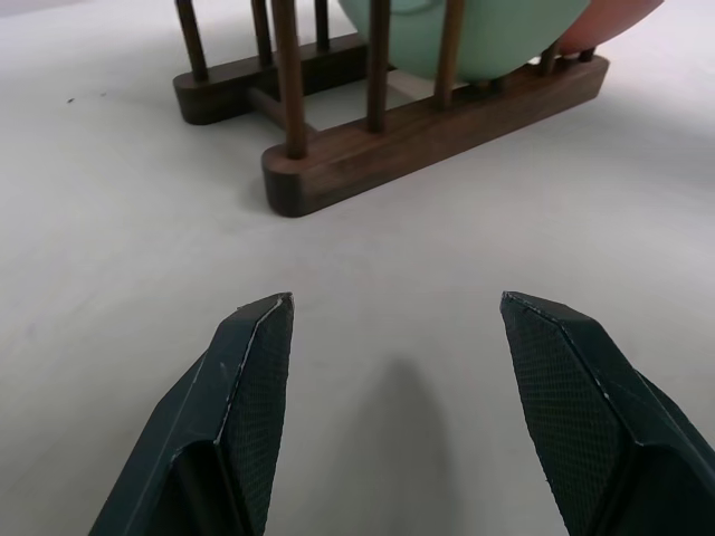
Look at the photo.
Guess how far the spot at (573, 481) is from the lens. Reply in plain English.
Around 7.2 cm.
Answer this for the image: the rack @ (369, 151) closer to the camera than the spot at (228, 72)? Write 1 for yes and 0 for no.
1
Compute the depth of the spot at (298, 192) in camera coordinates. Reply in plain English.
Somewhere near 17.1 cm.
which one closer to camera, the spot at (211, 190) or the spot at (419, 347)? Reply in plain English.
That would be the spot at (419, 347).
